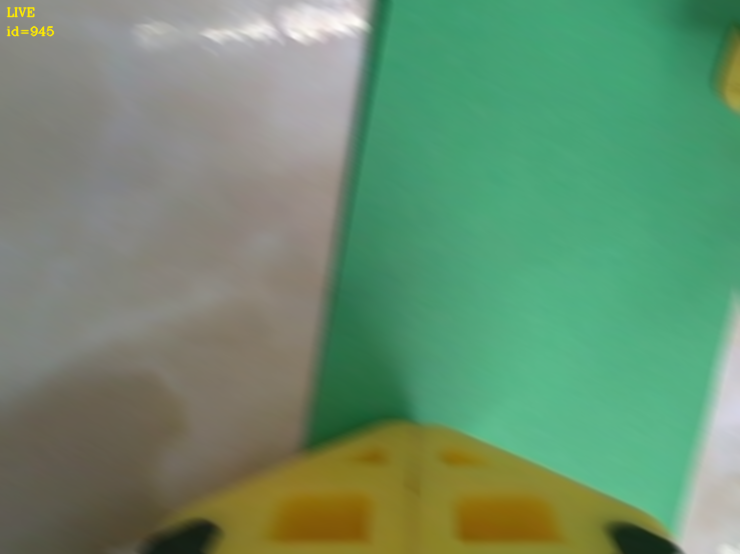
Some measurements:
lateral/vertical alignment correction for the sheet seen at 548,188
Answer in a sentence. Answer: Move 2.0 centimeters to the right and 3.5 centimeters up to align with the sheet seen at 548,188.
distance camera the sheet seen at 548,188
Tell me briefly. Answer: Roughly 9.4 centimeters from the viewpoint.
